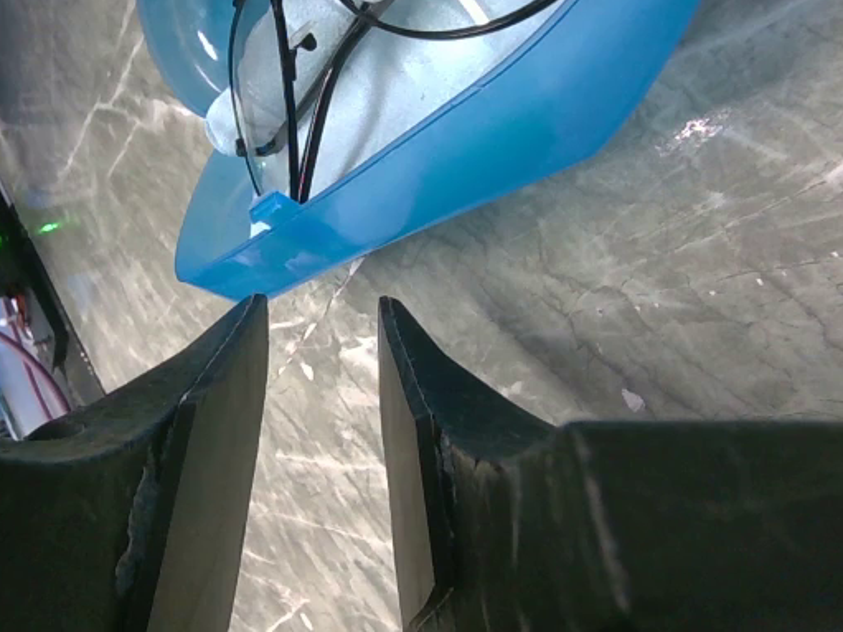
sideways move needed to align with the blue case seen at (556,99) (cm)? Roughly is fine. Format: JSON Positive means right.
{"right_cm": 3}

